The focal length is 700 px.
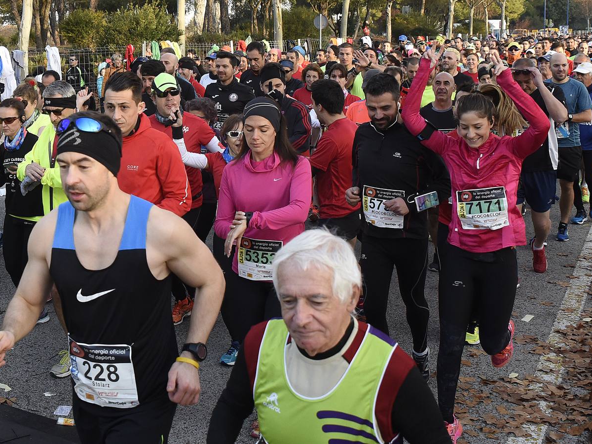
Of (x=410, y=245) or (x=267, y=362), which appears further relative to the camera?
(x=410, y=245)

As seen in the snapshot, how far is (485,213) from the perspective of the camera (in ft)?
14.4

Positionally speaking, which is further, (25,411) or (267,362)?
(25,411)

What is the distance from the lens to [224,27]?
155ft

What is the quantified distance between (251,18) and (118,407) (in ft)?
182

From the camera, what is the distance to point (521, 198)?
8320 millimetres

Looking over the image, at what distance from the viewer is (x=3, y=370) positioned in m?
5.35

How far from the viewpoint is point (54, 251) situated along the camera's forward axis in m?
2.80

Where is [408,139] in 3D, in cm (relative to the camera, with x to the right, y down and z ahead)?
(78, -58, 494)

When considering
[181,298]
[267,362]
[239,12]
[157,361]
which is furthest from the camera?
[239,12]

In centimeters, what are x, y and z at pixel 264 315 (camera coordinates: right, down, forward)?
(-20, 59, 444)

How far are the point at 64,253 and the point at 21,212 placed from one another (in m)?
3.14

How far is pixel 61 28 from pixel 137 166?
2437cm

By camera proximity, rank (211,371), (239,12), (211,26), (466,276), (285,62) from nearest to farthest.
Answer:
(466,276) < (211,371) < (285,62) < (211,26) < (239,12)

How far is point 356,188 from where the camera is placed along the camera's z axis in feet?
16.8

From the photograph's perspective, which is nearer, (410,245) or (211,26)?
(410,245)

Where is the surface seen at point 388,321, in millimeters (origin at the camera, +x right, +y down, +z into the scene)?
(817, 879, 6214)

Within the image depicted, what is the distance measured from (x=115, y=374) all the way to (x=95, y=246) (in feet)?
1.74

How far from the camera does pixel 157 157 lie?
476 cm

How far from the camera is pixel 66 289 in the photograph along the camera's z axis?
2.76 metres

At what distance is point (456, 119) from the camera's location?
4.58 metres

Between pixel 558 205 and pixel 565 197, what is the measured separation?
1957 millimetres

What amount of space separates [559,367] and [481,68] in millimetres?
5371
